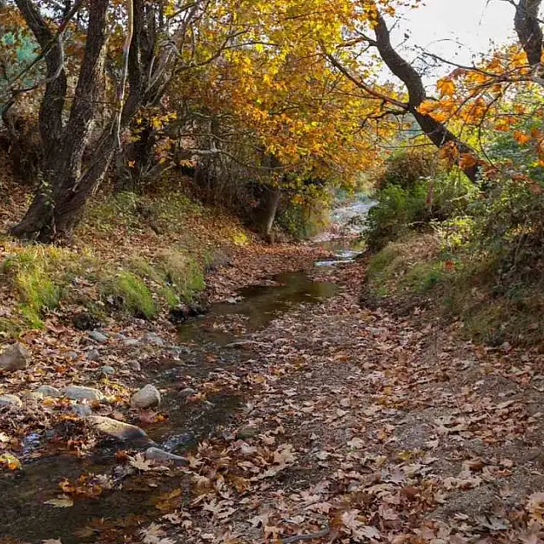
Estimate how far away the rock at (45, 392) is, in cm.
727.7
